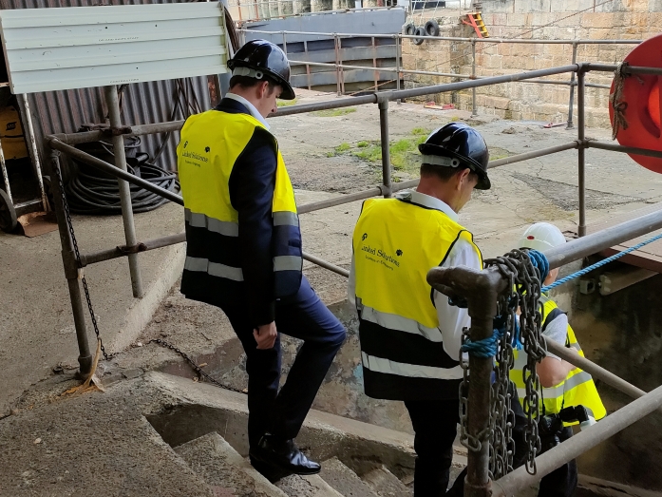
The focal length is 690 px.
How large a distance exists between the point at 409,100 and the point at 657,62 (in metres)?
12.2

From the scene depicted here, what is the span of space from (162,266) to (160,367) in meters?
1.14

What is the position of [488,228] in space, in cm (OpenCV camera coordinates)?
(125, -16, 542)

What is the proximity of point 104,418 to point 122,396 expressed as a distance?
19 centimetres

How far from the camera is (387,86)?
69.7ft

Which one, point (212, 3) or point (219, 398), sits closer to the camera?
point (219, 398)

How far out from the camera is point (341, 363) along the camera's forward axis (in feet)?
13.3

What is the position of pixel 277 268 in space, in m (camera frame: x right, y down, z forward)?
(-0.18, 0.07, 2.38)

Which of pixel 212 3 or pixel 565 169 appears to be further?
pixel 565 169

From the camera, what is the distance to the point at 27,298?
4.03 m

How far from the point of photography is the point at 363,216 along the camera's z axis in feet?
7.65

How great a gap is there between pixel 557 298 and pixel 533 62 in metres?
13.1

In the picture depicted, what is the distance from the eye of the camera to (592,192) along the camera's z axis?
630 centimetres

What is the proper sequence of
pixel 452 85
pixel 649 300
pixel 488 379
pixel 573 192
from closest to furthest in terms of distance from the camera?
1. pixel 488 379
2. pixel 452 85
3. pixel 649 300
4. pixel 573 192

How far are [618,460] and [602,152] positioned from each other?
4012 millimetres

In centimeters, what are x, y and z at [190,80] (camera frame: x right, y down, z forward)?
(-129, -154, 630)

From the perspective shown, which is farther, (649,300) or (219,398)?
(649,300)

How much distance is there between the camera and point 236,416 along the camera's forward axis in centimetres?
314

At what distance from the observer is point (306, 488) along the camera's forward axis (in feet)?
9.33

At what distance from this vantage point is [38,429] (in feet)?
9.14

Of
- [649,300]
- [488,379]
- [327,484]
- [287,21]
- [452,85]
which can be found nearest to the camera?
[488,379]

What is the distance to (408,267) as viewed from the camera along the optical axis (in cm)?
211

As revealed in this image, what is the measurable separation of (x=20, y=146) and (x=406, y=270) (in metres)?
5.23
